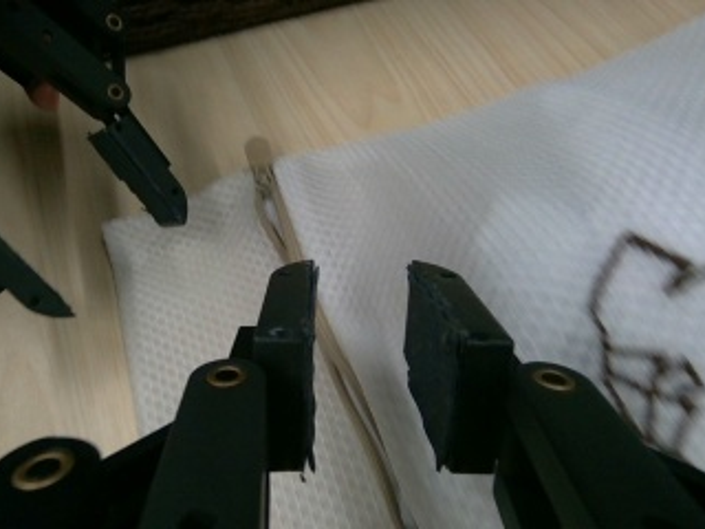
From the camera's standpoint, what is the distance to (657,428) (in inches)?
6.31

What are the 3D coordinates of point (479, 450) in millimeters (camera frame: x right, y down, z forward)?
(20, 29, 77)

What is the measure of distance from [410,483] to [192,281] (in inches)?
4.27

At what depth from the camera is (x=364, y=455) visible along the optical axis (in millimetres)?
158

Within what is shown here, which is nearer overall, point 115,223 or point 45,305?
point 45,305

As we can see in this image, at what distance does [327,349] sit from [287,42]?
0.569 feet

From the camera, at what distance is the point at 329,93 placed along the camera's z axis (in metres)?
0.239

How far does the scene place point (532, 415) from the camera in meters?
0.064

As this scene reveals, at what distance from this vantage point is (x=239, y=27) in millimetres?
257

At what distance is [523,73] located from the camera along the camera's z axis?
0.250m

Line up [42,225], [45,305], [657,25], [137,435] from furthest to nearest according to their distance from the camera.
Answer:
1. [657,25]
2. [42,225]
3. [137,435]
4. [45,305]

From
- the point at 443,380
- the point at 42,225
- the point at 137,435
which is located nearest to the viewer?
the point at 443,380

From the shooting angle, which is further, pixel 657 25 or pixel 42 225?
pixel 657 25

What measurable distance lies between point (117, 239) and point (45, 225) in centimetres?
3.4

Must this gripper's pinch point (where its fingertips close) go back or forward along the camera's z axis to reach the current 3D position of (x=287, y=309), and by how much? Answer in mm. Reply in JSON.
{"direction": "back", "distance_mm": 32}

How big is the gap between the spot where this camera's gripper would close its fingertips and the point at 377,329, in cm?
7.0

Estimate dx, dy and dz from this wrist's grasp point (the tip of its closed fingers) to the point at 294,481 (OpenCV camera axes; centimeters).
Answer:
(-1.9, 6.4, 4.1)

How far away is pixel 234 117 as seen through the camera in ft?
0.751

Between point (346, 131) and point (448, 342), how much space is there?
0.168 metres

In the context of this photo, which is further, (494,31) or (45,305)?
(494,31)

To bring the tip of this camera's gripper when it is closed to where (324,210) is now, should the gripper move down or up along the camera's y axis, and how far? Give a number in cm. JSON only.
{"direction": "up", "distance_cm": 3.0}

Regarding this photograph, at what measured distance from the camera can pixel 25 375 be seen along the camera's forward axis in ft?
0.541

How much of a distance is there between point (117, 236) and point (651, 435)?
207 mm

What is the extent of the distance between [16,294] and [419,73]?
0.672 feet

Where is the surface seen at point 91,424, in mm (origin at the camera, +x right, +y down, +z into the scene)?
(-90, 55, 158)

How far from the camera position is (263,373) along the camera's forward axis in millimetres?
69

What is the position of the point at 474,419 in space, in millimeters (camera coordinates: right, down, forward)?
(19, 24, 76)
